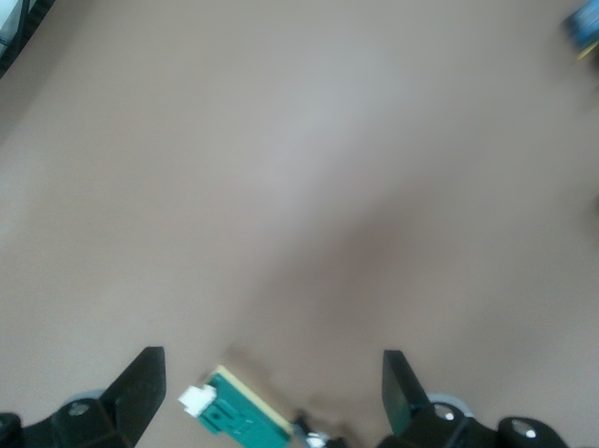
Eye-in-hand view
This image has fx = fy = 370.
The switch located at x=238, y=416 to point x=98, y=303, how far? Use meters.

0.215 metres

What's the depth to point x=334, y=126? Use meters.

0.391 metres

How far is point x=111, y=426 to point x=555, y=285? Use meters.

0.440 metres

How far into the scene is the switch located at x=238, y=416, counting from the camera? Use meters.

0.406 metres

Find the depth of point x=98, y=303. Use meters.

0.446 metres

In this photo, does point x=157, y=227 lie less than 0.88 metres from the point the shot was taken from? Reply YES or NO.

YES

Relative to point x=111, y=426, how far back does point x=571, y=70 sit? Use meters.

0.257 metres

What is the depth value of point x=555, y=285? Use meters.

0.396 metres

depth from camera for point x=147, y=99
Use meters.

0.405 metres

